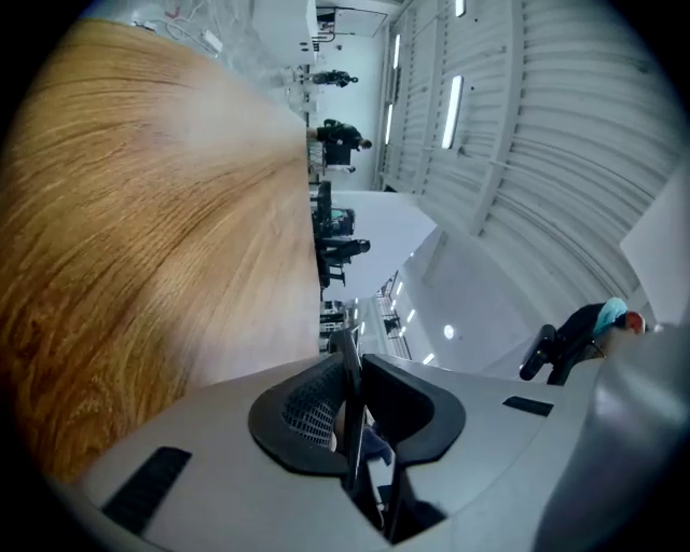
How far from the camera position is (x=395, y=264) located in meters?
4.93

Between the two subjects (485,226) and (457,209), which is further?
(457,209)

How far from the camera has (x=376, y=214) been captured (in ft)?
10.93

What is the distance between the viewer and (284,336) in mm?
299

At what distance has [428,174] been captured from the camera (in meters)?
2.90

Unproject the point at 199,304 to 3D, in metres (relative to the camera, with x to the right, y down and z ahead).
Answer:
(-0.114, 0.023, 0.097)

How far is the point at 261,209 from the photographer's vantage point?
0.712 ft

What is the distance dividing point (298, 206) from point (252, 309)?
397 millimetres

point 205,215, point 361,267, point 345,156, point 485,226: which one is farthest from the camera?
point 361,267

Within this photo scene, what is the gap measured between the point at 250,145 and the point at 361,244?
7.228 ft

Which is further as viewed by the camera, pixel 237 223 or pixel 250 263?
pixel 250 263

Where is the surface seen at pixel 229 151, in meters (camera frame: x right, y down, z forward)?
(-0.124, -0.127, 0.121)

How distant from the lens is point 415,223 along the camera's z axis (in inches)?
146.07

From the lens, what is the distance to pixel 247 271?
17.8 cm

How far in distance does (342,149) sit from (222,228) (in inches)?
125.68

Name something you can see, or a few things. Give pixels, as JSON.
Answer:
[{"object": "calculator", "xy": [350, 372]}]

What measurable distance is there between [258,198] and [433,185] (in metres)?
3.57

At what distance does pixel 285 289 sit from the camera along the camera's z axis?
0.34m
